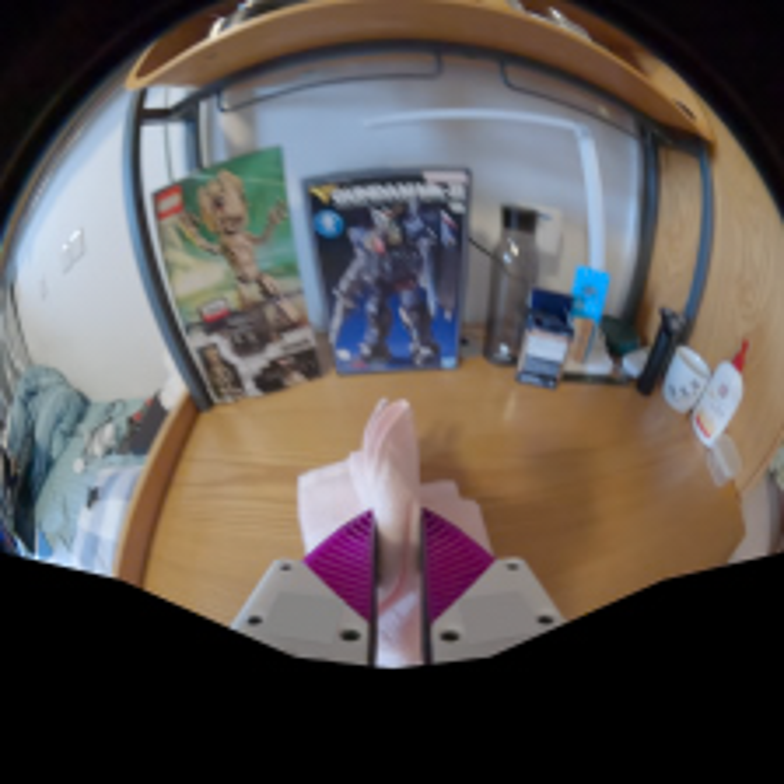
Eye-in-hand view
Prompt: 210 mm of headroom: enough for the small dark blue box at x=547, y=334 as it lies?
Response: yes

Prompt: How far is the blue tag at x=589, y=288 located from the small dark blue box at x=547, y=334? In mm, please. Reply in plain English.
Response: Roughly 105 mm in a straight line.

